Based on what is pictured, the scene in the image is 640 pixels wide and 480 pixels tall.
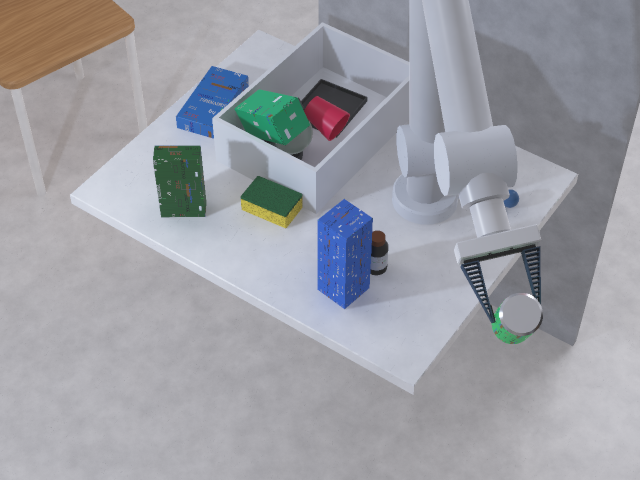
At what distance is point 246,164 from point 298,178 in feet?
0.457

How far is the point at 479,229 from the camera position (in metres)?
1.900

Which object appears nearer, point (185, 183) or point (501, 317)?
point (501, 317)

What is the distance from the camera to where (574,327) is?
10.710ft

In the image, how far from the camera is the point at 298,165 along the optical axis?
2372 millimetres

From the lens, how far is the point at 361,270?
2.245m

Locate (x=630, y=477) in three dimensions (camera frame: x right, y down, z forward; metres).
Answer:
(0.783, 0.599, 3.051)

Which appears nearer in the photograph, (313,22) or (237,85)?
(237,85)

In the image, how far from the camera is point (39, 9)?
140.10 inches

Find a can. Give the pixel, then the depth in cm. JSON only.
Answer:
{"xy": [517, 318], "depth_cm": 182.5}

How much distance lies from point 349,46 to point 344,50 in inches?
0.86

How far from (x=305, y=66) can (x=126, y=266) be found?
109.8 cm

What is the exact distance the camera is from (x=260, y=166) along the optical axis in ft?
8.056

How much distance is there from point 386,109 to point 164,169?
486 mm

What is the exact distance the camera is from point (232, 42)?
4173 mm

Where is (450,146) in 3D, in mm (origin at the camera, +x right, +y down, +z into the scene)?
(203, -146, 1887)

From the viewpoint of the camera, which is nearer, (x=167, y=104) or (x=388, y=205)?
(x=388, y=205)

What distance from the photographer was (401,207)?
241.3 cm
